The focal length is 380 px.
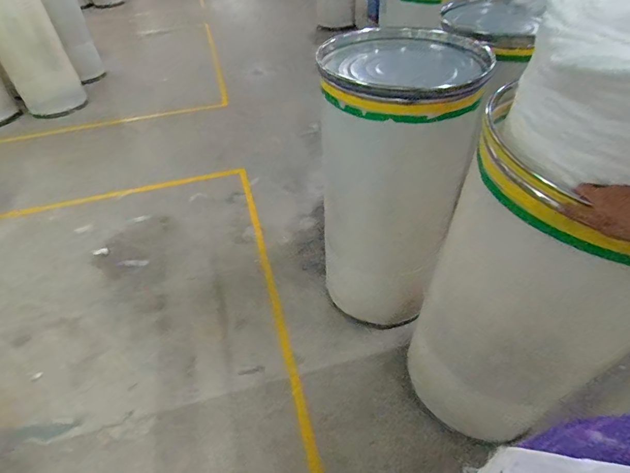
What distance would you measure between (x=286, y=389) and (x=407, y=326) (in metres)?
0.589

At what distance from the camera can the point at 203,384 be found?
148.3 cm

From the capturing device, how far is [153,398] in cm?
143.6

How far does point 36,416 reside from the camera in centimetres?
140.3

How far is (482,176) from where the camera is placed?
30.44 inches

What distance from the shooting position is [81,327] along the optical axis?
1.738 meters

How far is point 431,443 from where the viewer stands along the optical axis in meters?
1.331

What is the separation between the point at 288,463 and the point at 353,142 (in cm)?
109.7

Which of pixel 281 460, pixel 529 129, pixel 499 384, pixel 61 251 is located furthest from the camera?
pixel 61 251

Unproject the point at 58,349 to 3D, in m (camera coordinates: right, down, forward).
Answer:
(-1.105, 0.488, 1.622)

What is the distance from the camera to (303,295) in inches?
69.22

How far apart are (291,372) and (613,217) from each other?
122.3 centimetres

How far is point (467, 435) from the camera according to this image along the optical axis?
129.7cm

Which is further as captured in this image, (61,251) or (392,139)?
(61,251)

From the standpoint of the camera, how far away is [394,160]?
3.744ft

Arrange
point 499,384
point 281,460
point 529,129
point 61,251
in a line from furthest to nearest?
point 61,251 → point 281,460 → point 499,384 → point 529,129

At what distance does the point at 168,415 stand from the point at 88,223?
4.606 ft

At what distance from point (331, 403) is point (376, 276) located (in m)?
0.519

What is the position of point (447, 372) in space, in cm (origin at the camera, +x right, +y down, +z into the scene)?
(41.1, 42.0, 116.9)

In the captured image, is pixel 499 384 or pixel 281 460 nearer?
pixel 499 384

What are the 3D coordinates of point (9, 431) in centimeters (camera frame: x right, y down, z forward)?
(-111.6, 71.4, 137.8)

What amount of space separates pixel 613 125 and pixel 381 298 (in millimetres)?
1184

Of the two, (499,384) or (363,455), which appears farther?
(363,455)
